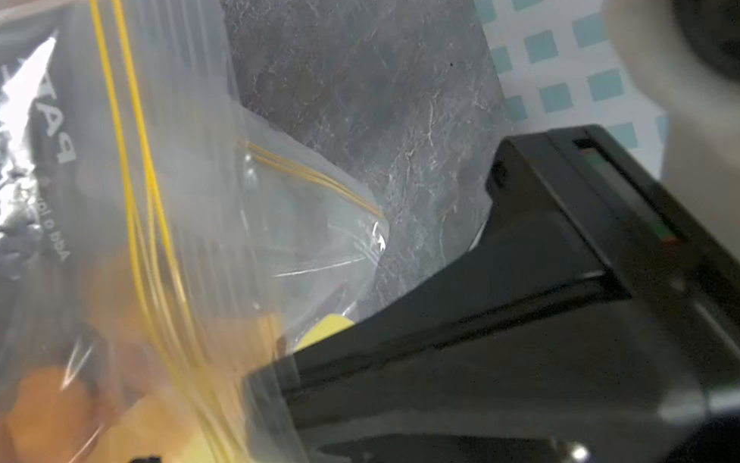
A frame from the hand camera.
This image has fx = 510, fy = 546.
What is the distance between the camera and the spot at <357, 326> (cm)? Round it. 12
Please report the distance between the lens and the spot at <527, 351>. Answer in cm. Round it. 11
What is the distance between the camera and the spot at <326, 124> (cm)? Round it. 33
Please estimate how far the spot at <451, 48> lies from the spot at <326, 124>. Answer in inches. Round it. 9
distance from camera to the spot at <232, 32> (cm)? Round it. 26
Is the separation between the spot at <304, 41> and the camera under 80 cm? Yes
